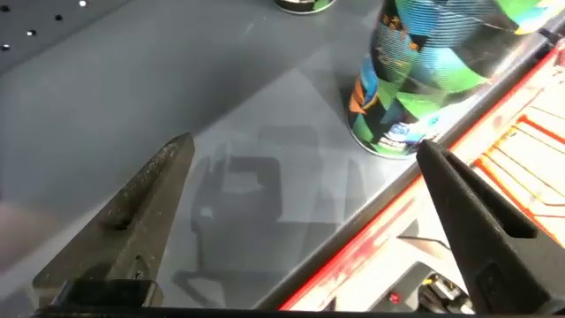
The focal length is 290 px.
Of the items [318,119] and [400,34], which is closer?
[400,34]

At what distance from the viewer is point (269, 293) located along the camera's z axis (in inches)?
6.77

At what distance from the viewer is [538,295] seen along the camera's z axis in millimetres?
72

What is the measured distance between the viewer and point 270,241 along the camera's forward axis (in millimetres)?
183

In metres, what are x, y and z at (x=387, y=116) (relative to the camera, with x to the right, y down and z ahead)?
(0.062, -0.027, 0.168)

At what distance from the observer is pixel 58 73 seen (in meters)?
0.23

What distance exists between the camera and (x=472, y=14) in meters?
0.10

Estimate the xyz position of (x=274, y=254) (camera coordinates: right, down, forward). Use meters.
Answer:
(-0.004, 0.058, 0.180)

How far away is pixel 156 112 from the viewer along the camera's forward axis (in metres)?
0.22

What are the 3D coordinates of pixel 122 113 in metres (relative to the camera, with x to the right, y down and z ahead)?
(-0.122, -0.037, 0.220)

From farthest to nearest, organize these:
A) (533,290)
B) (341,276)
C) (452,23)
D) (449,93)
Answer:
1. (341,276)
2. (449,93)
3. (452,23)
4. (533,290)

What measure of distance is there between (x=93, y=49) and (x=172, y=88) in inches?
3.35

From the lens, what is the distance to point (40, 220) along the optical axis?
190mm

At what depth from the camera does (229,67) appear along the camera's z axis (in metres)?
0.23

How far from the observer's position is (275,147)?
20.9 cm

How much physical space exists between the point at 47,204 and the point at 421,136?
25.1 centimetres

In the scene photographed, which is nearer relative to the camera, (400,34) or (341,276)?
(400,34)

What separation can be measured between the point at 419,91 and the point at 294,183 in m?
0.10

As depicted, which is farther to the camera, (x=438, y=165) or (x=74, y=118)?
(x=74, y=118)

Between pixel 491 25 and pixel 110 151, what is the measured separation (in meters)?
0.23

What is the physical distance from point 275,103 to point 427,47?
0.12m

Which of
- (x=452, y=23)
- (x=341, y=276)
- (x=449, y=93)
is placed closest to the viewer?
(x=452, y=23)
